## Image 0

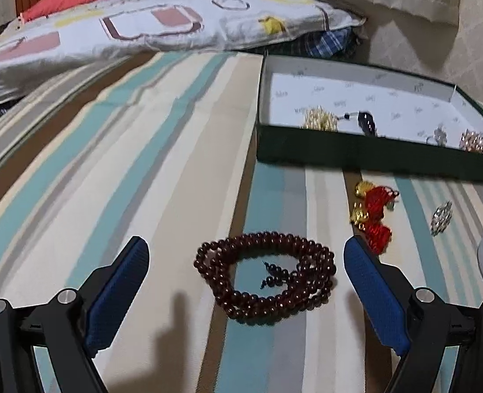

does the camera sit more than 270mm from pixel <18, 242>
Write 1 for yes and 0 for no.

0

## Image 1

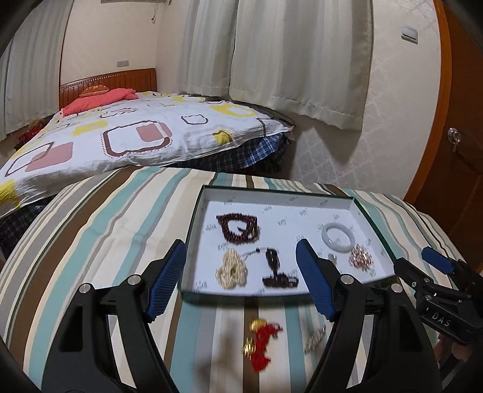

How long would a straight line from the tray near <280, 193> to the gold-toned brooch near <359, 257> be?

191mm

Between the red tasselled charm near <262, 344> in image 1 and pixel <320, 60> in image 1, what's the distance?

1008mm

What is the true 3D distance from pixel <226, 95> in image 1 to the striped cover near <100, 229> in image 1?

1234mm

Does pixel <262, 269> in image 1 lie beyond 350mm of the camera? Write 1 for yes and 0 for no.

0

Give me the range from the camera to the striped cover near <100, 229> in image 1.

247mm

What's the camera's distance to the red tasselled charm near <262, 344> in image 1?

148mm

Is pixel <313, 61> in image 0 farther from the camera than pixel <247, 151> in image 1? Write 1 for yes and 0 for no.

0

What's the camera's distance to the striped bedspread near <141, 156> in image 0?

223mm

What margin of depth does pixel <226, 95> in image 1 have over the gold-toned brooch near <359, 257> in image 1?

950mm

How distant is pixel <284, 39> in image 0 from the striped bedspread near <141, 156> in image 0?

667mm

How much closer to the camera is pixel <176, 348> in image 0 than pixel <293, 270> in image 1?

123mm

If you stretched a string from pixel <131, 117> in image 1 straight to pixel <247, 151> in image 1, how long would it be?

588mm

